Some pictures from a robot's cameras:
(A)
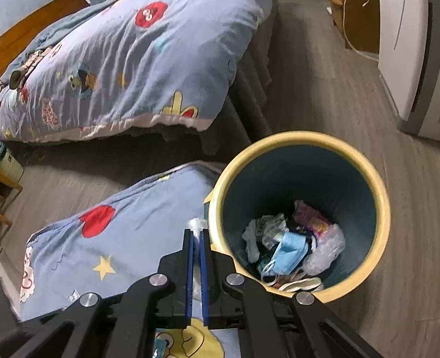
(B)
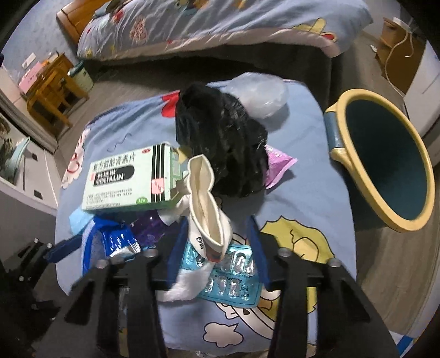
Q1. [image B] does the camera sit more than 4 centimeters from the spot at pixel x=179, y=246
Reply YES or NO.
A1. YES

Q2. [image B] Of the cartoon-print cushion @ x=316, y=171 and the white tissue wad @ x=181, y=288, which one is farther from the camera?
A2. Looks like the cartoon-print cushion.

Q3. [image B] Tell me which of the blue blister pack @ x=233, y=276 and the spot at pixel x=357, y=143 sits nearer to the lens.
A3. Pretty sure it's the blue blister pack @ x=233, y=276.

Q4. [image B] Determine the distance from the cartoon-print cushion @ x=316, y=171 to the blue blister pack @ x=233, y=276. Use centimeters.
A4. ~15.6 centimeters

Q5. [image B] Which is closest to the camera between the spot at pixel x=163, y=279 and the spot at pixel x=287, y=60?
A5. The spot at pixel x=163, y=279 sits closer.

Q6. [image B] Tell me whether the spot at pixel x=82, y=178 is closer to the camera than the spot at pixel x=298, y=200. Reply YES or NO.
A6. NO

